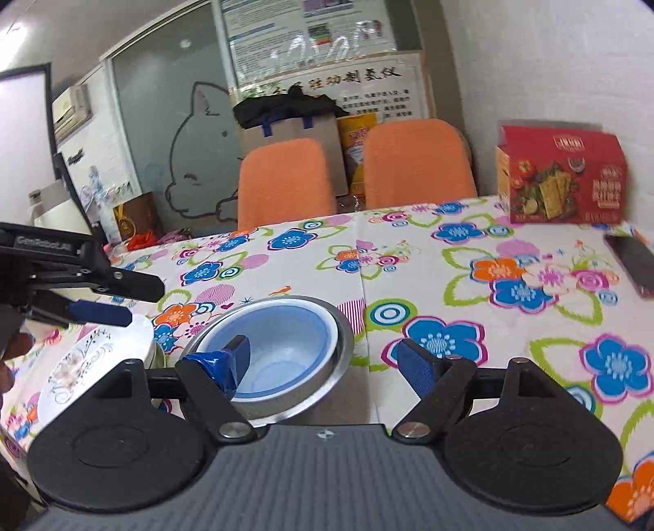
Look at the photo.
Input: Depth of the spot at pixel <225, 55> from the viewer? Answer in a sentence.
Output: In camera coordinates, the spot at pixel <225, 55> has a depth of 122 centimeters.
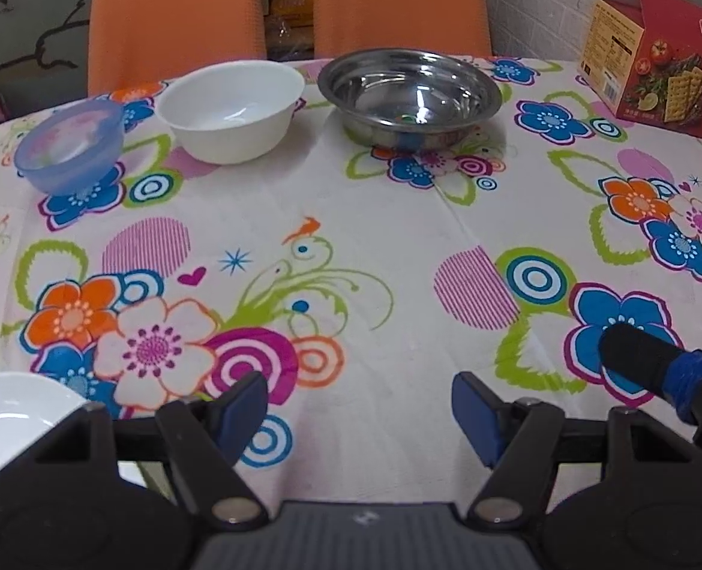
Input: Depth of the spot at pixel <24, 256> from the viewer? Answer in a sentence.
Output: In camera coordinates, the spot at pixel <24, 256> has a depth of 26 centimeters.
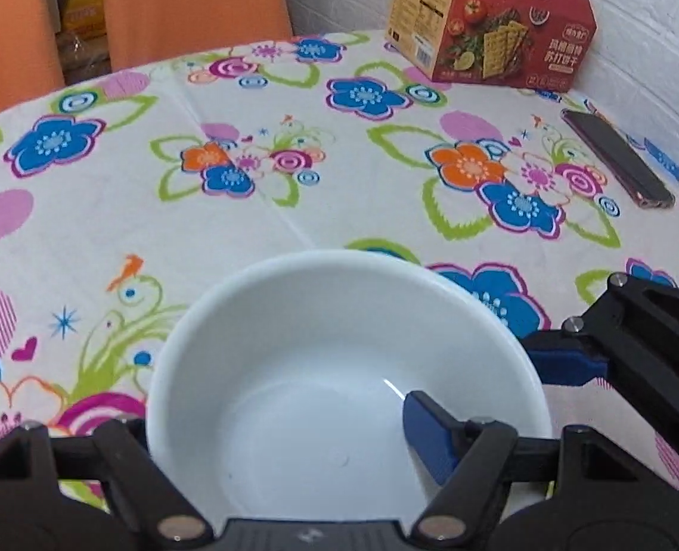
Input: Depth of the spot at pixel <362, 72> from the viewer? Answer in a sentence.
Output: In camera coordinates, the spot at pixel <362, 72> has a depth of 43 centimeters.
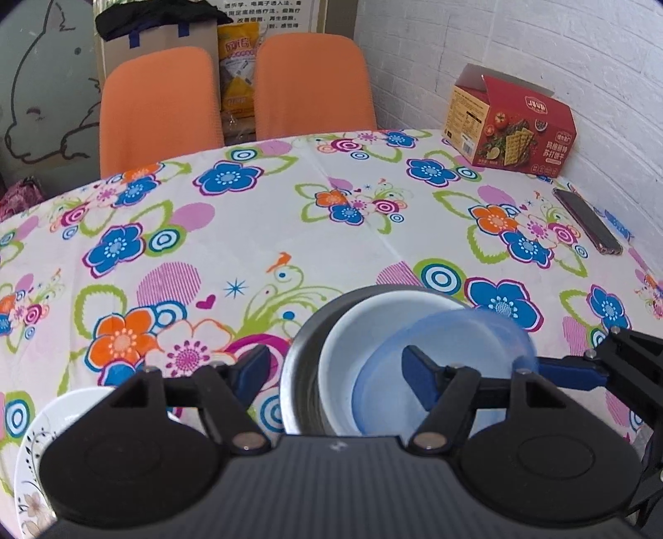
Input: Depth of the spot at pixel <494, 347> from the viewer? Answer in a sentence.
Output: In camera coordinates, the spot at pixel <494, 347> has a depth of 15 centimeters.
